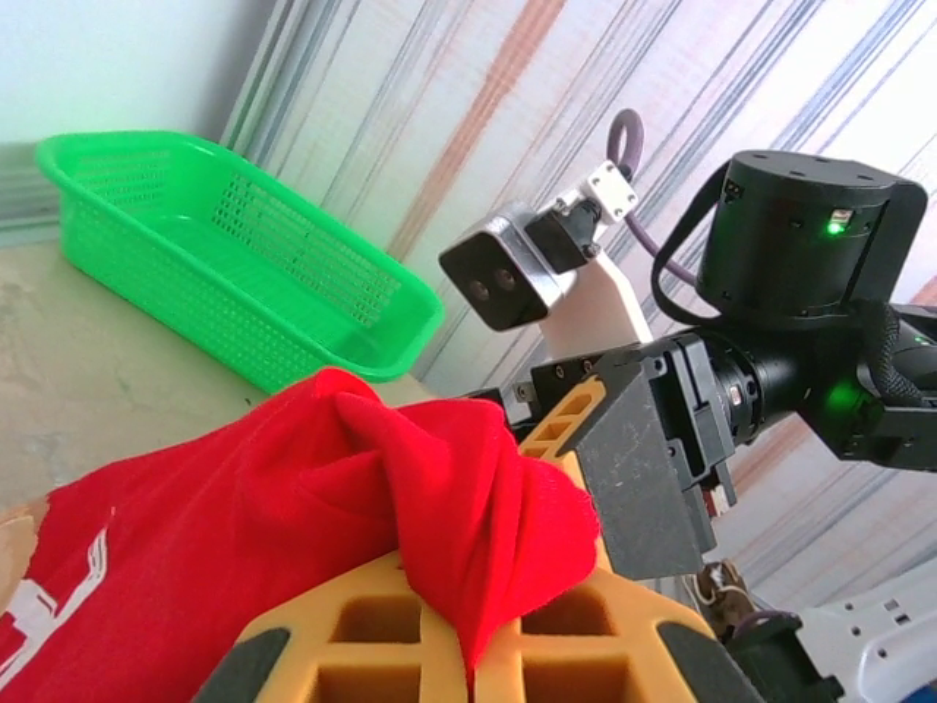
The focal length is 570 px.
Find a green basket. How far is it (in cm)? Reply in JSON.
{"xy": [177, 223], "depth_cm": 68.0}
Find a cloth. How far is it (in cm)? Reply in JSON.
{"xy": [191, 538], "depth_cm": 9.4}
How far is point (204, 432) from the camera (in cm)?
46.7
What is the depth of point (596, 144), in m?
0.651
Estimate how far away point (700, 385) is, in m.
0.180
